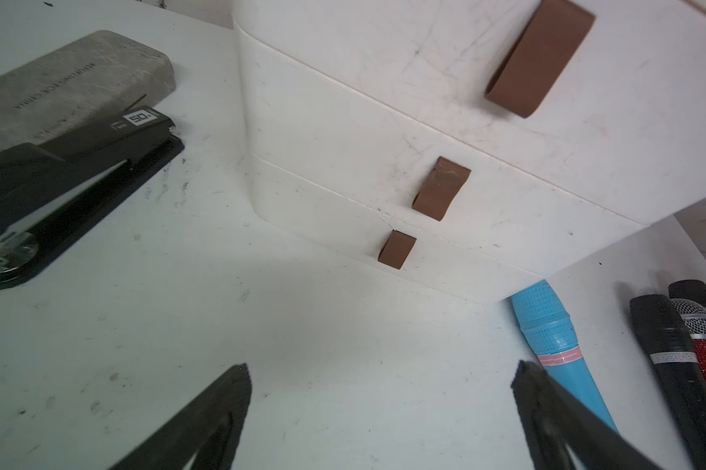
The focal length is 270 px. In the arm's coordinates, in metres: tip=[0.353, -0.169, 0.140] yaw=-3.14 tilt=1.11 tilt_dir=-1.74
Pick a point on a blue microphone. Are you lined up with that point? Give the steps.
Blue microphone: at (547, 324)
Where the gripper would land, going straight down: (327, 404)
Error right in the picture ≈ 0.185 m
Error up in the picture ≈ 0.058 m
Picture right, in the arm's axes = (cos(yaw), sin(yaw)) = (cos(-3.14), sin(-3.14)) = (-1.000, -0.002)
Picture up, in the arm's axes = (-sin(yaw), cos(yaw)) = (0.002, -1.000)
Move = error right · picture right + error up · picture up = 0.185 · (-1.000, -0.002) + 0.058 · (0.002, -1.000) = (-0.185, -0.058) m
New position = tip + move = (0.353, -0.169) + (-0.185, -0.058) = (0.168, -0.227) m
Length of the move = √((-0.185)² + (-0.058)²) = 0.194 m
Lined up (within 0.02 m)? 0.194 ≥ 0.02, so no
